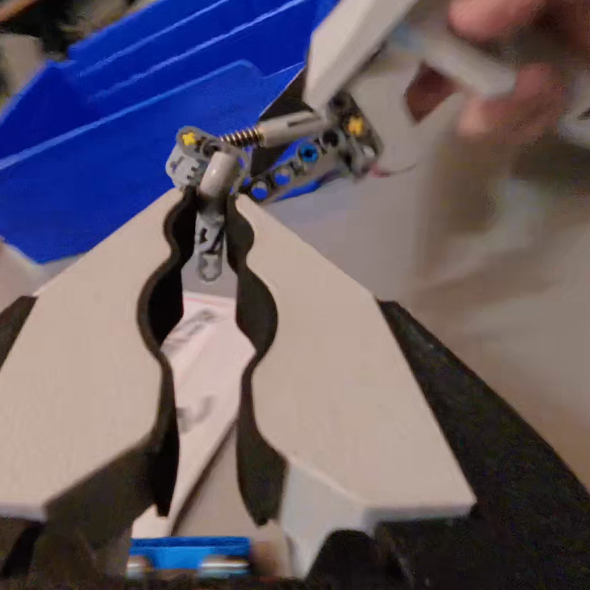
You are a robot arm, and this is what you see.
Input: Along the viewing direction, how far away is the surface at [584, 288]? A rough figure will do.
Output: Approximately 24 centimeters.
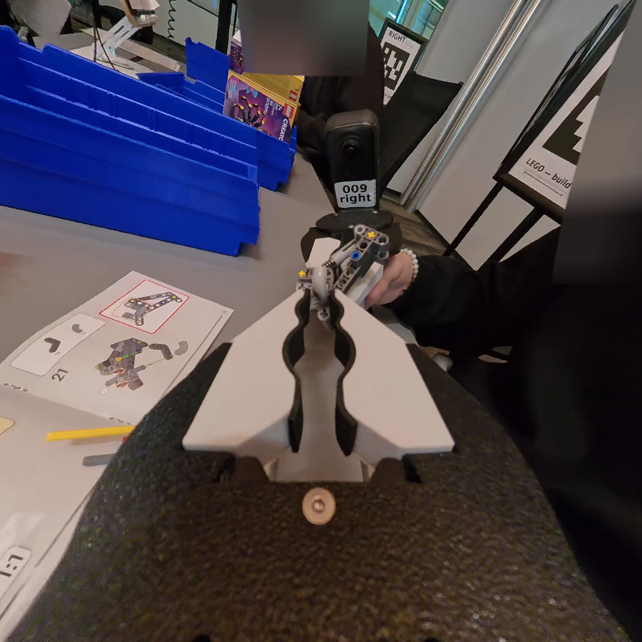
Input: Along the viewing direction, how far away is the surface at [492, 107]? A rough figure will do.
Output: Approximately 290 centimeters.
